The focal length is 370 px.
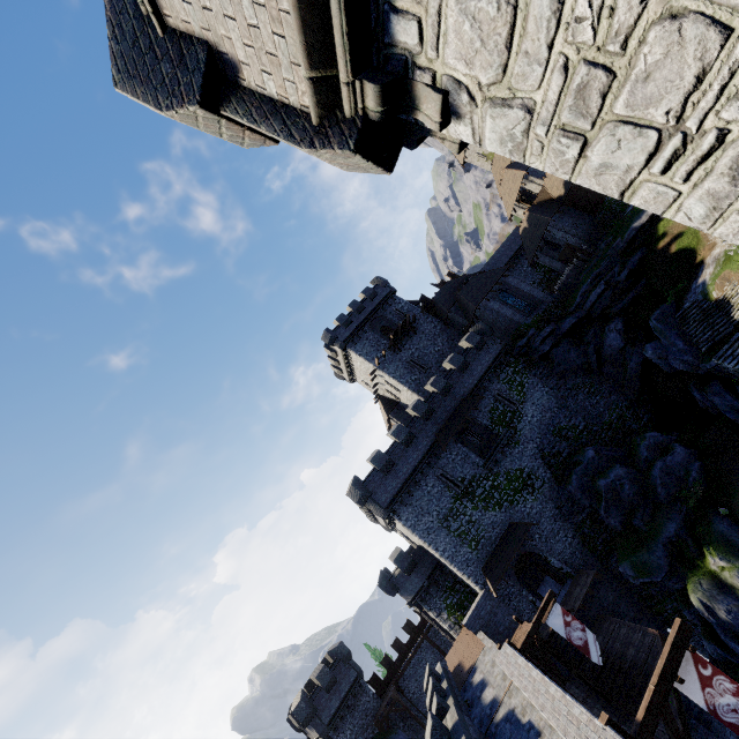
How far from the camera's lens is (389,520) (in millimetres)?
31750

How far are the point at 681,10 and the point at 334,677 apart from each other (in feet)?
152

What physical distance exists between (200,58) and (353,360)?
1673 inches

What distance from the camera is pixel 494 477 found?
31.4 meters

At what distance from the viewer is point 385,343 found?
4428 centimetres

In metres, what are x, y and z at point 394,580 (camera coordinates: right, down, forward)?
(2.28, 19.35, 33.94)

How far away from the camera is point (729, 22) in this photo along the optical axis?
196 cm

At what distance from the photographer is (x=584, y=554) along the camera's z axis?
93.0 ft

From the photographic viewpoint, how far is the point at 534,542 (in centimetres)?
2900

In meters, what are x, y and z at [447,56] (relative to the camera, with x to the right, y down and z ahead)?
(0.63, -2.52, 2.96)

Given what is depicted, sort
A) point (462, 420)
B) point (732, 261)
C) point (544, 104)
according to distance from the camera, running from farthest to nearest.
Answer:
point (462, 420) → point (732, 261) → point (544, 104)

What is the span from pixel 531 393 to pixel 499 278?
13.2m

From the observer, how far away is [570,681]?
24.6 m

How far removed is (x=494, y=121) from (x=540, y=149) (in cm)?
46

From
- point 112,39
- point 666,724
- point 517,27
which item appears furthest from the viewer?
point 666,724

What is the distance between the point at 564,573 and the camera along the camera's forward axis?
28.0 metres

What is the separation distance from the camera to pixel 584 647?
57.8ft

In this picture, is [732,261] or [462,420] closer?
[732,261]

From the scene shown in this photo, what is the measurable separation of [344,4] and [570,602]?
33019 mm

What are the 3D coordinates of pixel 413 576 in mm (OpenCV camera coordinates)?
(3918, 18266, 32562)

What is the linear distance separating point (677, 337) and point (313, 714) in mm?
43788

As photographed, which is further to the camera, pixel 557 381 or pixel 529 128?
pixel 557 381

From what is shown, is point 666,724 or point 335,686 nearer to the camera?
point 666,724
